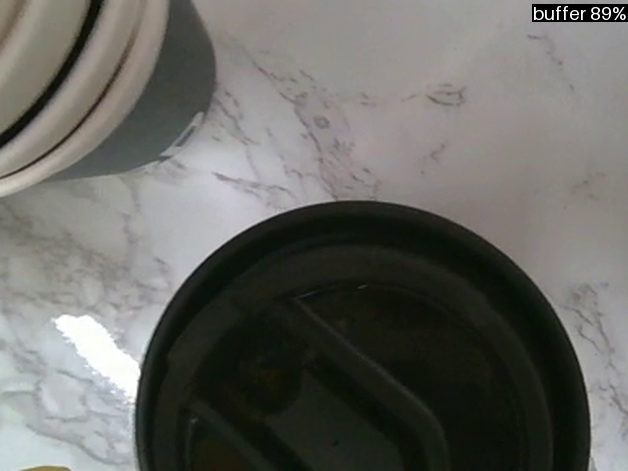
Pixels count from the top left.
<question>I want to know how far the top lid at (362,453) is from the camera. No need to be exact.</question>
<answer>~4 inches</answer>
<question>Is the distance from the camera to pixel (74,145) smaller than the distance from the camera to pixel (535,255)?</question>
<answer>yep</answer>
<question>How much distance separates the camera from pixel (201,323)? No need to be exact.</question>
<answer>~4 inches</answer>
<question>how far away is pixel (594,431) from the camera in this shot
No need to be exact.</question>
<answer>~9 inches</answer>
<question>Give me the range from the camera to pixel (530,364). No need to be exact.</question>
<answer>~4 inches</answer>
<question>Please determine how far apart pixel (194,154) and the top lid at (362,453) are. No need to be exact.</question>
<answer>~6 inches</answer>
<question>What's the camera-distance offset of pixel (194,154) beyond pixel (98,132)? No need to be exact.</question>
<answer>~4 inches</answer>
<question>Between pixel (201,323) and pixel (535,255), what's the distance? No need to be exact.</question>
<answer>~6 inches</answer>
